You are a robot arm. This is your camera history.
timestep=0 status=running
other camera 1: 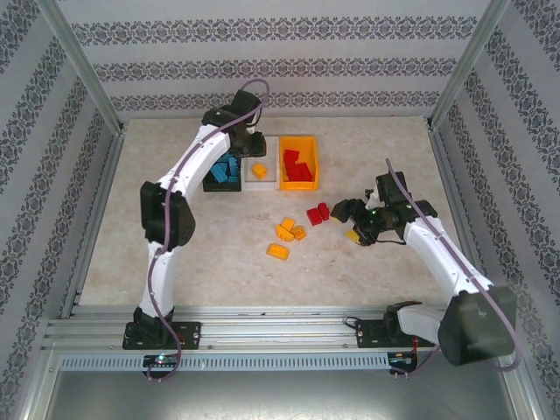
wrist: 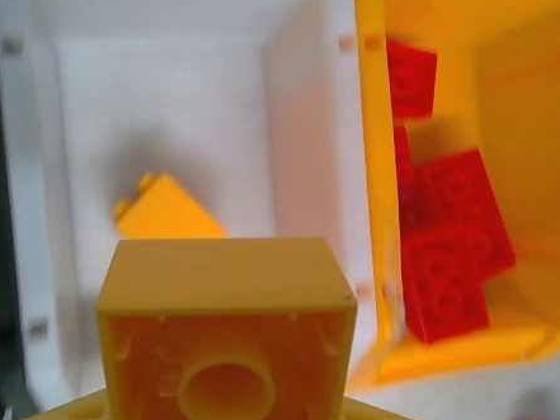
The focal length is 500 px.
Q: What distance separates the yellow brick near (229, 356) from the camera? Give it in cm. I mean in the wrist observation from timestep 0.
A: 6.9
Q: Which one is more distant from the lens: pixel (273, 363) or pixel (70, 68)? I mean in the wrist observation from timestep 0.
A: pixel (70, 68)
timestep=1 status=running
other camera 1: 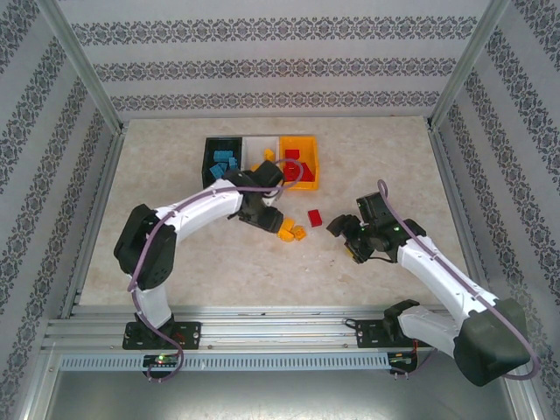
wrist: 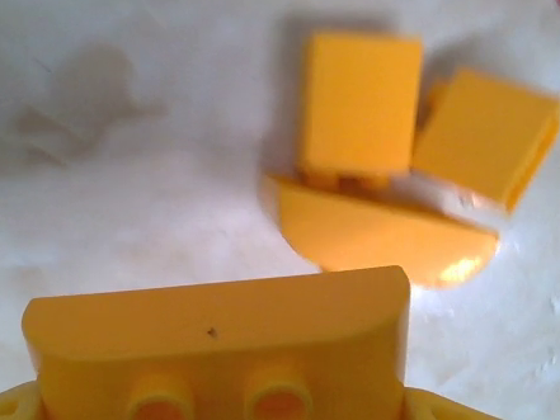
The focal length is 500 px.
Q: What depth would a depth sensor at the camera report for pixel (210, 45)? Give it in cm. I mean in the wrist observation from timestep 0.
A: 23.8
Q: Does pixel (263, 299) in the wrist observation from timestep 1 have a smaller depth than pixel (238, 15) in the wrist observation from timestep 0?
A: yep
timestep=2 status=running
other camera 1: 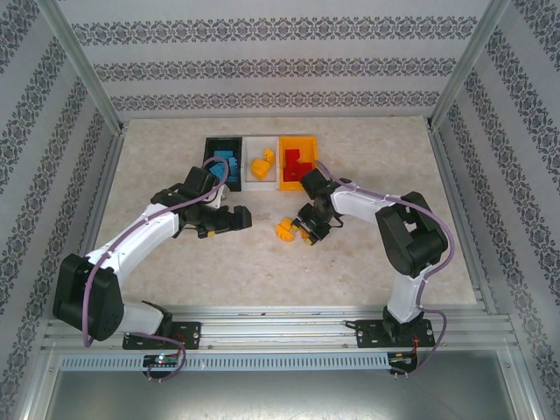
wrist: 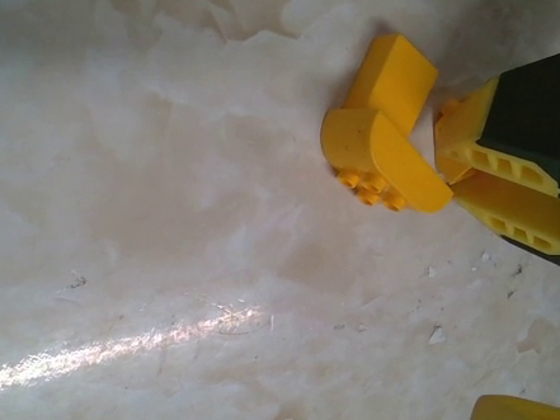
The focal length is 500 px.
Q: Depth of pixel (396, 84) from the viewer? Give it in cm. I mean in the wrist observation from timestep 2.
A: 23.1
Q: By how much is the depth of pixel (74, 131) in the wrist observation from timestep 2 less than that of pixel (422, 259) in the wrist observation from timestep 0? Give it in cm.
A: 5.6
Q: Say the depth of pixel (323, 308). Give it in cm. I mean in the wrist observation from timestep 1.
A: 7.1
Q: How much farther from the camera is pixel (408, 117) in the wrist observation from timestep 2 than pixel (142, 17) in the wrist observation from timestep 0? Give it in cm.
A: 4.1
